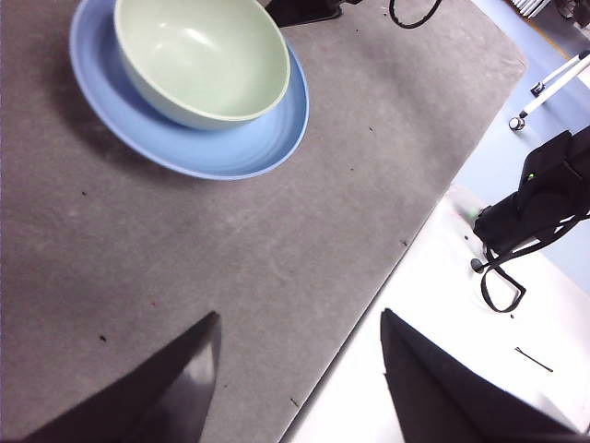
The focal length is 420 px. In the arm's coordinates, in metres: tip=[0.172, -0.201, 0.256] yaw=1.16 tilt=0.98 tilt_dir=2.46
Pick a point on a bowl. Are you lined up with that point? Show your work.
Bowl: at (202, 57)
Spot straight below the gripper: (189, 424)
Error right in the image ≈ -0.041 m (as if seen from straight overhead; perspective puts the point's pixel right of the landing spot)
Error up in the image ≈ 0.351 m
Image right, in the arm's axes = (cos(yaw), sin(yaw)) = (cos(1.16), sin(1.16)) = (0.399, 0.917)
Image up, in the arm's axes = (-sin(yaw), cos(yaw)) = (-0.917, 0.399)
Move = error right × image right + error up × image up = -0.041 × (0.399, 0.917) + 0.351 × (-0.917, 0.399) = (-0.338, 0.102) m
Target = tip + move = (0.172, -0.201) + (-0.338, 0.102) = (-0.166, -0.099) m
Distance to move = √((-0.338)² + 0.102²) = 0.353 m
Lined up (within 0.02 m)? 0.353 ≥ 0.02, so no
